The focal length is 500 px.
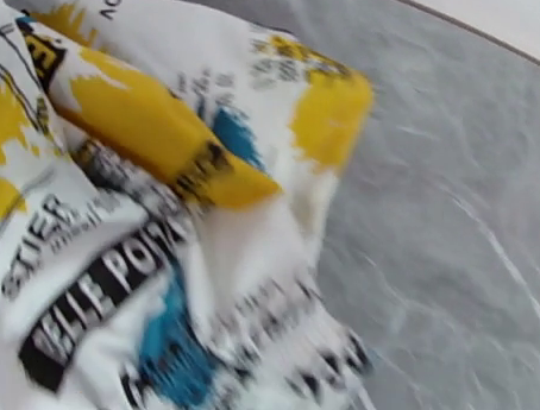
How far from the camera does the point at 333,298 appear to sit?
248 mm

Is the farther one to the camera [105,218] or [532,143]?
[532,143]

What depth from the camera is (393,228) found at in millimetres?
262

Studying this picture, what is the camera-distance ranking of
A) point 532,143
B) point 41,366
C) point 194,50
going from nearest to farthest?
point 41,366 < point 194,50 < point 532,143

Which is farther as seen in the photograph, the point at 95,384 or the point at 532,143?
the point at 532,143

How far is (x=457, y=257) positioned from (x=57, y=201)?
0.212 meters

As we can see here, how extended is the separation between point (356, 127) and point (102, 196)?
0.103m

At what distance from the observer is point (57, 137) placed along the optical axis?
0.482 ft

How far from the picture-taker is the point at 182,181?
158mm

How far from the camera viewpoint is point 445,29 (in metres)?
0.292

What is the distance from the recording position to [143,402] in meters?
0.148

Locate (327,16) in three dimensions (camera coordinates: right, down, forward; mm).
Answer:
(32, -109, 273)

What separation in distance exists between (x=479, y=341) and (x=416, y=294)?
53mm

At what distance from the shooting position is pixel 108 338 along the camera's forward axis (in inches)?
5.88

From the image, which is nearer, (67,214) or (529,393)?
(67,214)

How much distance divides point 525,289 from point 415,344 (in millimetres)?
85

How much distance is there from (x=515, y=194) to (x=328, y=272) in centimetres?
13.4

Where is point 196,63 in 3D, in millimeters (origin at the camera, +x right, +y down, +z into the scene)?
(-28, -53, 183)

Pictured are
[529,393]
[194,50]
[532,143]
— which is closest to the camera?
[194,50]

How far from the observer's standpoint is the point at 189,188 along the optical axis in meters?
0.158

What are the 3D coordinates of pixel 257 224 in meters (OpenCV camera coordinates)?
(-0.004, 0.006, 0.152)

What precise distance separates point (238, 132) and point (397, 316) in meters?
0.134

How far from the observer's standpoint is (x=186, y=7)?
0.183 m
